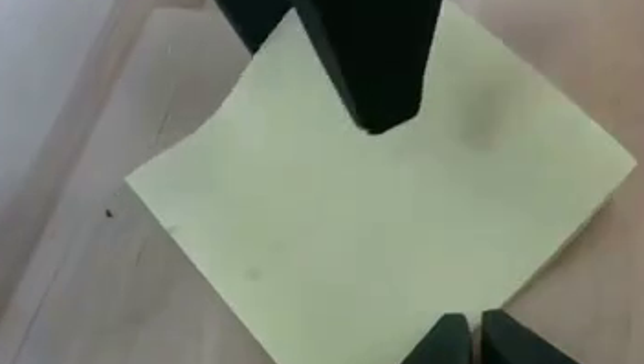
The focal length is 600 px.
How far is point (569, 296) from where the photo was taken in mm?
109

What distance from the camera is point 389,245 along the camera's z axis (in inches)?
4.75

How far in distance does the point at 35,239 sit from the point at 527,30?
0.125 meters

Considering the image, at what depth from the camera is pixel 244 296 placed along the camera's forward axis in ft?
0.391

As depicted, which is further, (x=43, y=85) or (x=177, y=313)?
(x=43, y=85)

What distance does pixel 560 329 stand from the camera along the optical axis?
10.6 centimetres

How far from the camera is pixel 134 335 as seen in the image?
117mm

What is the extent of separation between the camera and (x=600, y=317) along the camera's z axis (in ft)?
0.348

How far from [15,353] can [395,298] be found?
0.234 ft

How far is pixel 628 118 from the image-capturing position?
133 millimetres

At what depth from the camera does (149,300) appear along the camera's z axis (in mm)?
121

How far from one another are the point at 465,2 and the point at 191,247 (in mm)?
96

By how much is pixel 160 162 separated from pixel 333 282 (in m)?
0.049

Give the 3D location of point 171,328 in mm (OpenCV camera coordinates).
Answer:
(-28, 28, 117)

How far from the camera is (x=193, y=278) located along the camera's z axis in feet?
0.404

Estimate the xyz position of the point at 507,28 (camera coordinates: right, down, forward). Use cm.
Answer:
(4.9, -4.0, 15.4)

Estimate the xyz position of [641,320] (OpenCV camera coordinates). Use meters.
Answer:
(0.061, 0.026, 0.104)

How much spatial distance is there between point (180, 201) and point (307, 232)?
2.9 cm

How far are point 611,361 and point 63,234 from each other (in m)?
0.113
